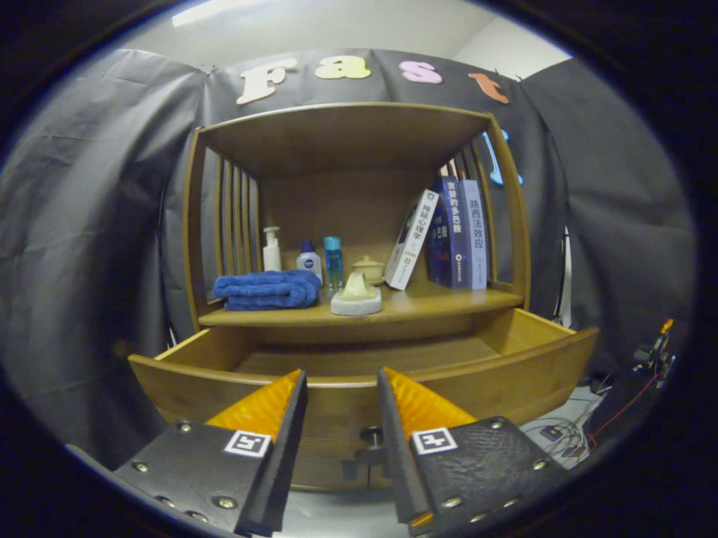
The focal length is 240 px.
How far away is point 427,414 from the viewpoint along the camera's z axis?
0.262 feet

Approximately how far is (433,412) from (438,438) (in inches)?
1.00

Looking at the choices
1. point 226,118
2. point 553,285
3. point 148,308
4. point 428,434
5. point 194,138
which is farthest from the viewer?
point 553,285

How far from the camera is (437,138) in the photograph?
0.448 metres

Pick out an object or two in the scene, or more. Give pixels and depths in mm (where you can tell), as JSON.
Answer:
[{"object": "cabinet", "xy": [511, 224], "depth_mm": 354}, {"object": "drawer", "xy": [518, 373]}, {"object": "countertop", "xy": [443, 299], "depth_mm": 386}]

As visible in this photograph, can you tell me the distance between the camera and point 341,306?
32.5 cm

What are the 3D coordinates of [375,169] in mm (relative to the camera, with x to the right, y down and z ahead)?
(49, -328, 653)

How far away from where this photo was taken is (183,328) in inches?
25.22

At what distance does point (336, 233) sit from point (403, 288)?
279 millimetres

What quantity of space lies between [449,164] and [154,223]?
0.926 meters

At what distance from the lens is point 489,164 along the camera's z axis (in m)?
0.717

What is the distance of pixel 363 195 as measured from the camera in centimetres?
67.1

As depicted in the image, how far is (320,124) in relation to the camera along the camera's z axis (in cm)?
37.6

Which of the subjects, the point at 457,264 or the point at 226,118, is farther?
the point at 226,118

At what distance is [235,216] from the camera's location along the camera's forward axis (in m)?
0.506

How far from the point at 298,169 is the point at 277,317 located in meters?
0.475

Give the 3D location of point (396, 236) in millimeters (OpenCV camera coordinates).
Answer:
(107, -106, 681)

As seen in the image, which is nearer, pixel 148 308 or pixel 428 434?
pixel 428 434
